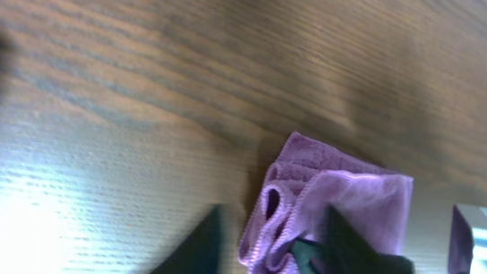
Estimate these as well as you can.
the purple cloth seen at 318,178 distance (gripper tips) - 11.1cm
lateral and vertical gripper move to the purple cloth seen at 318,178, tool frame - right 3.5cm, then down 5.6cm
